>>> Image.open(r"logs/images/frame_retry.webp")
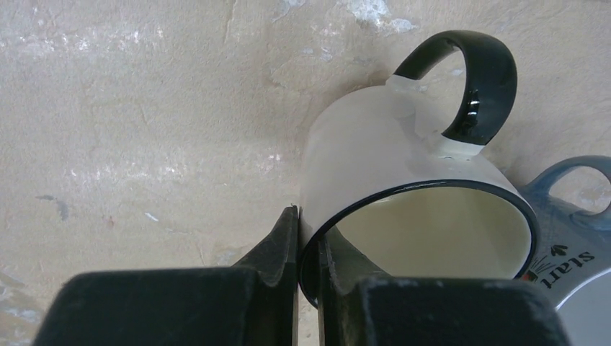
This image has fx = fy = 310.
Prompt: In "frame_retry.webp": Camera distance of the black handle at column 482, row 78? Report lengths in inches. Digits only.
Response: 3

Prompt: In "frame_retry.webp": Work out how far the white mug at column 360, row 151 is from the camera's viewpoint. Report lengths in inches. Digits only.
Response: 5

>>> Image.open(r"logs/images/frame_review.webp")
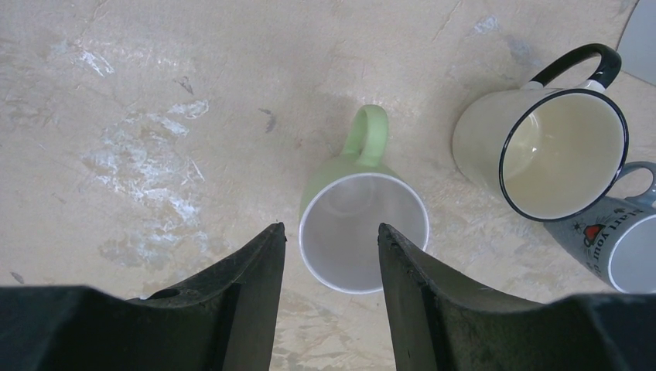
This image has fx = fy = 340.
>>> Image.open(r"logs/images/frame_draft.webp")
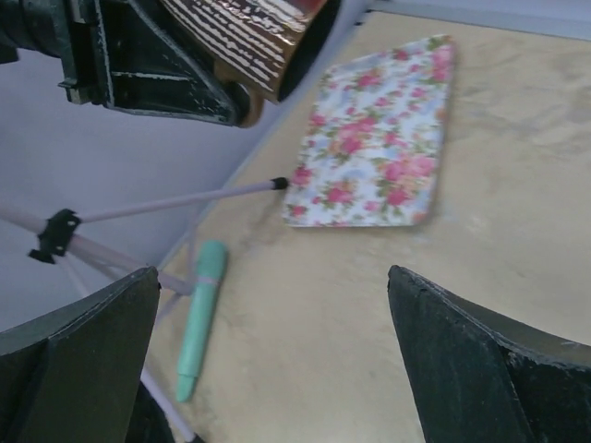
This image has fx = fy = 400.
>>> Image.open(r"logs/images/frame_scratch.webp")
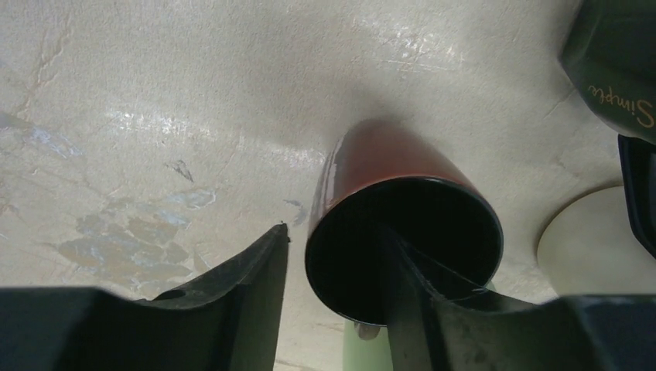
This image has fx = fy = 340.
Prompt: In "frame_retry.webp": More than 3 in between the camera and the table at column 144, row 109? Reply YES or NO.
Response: YES

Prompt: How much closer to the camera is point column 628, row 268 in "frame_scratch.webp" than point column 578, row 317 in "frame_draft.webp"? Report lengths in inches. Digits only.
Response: 8

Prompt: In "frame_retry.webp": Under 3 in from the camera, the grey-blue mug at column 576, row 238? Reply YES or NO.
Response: NO

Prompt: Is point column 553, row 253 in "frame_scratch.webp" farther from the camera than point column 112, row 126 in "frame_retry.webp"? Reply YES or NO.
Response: YES

